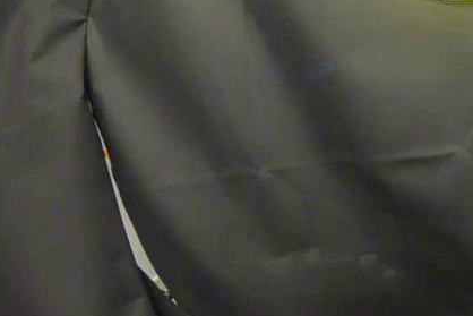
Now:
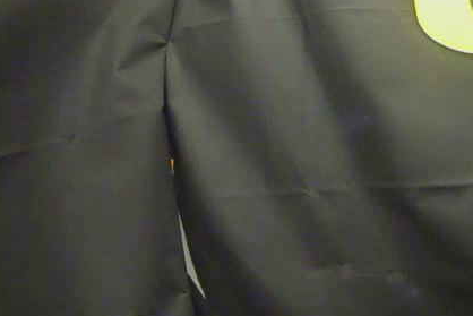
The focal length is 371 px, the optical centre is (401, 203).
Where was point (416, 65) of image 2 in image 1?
[381, 15]
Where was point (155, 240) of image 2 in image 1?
[101, 246]
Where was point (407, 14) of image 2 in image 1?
out of view
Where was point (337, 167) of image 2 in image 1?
[291, 141]
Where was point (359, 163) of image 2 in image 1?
[316, 136]
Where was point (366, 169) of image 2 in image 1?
[325, 142]
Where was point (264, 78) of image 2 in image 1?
[197, 44]
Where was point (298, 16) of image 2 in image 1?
out of view
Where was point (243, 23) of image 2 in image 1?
out of view
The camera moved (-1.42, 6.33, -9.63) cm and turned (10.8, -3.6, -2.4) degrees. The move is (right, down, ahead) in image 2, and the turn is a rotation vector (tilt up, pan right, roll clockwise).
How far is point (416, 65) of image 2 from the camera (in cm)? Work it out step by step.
Match in image 1: (381, 15)
Lens distortion: too large to triangulate
Depth by eye ≈ 62.6 cm
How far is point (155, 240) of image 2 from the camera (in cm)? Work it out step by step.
Match in image 1: (101, 246)
Lens distortion: too large to triangulate
Depth by eye ≈ 52.4 cm
